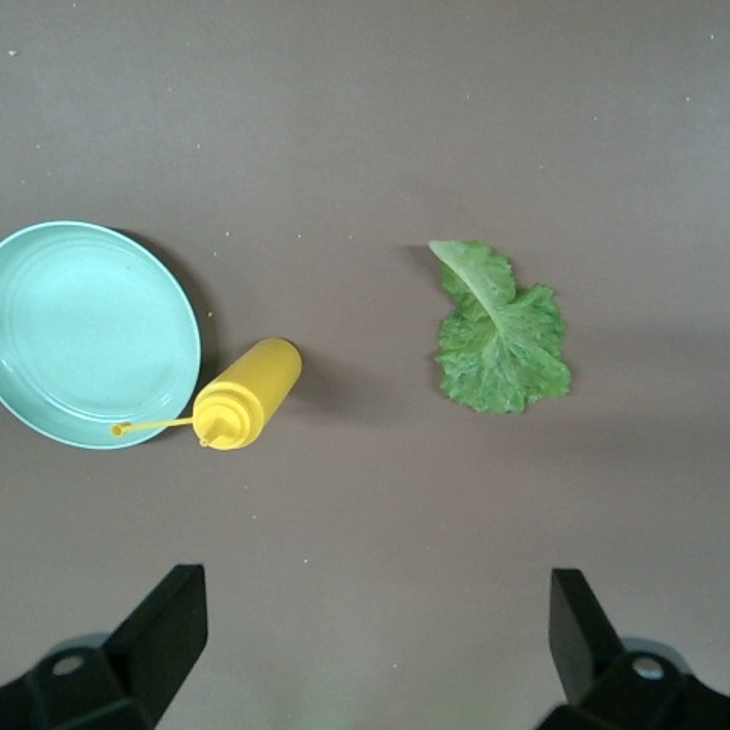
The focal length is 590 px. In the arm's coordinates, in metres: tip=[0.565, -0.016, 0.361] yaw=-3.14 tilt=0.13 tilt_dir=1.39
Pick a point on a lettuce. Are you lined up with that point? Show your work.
Lettuce: at (502, 332)
Going straight down, the gripper lands at: (415, 335)
Gap right in the picture ≈ 0.074 m
Gap up in the picture ≈ 0.006 m
Picture right, in the arm's axes = (cos(yaw), sin(yaw)) = (cos(-3.14), sin(-3.14)) = (-1.000, -0.002)
Picture up, in the arm's axes = (-sin(yaw), cos(yaw)) = (0.002, -1.000)
Move = gap right · picture right + gap up · picture up = 0.074 · (-1.000, -0.002) + 0.006 · (0.002, -1.000) = (-0.074, -0.006) m
Goal = tip + move = (0.565, -0.016) + (-0.074, -0.006) = (0.491, -0.022) m
Length of the move = √((-0.074)² + (-0.006)²) = 0.074 m
Lined up (within 0.02 m)? 0.074 ≥ 0.02, so no
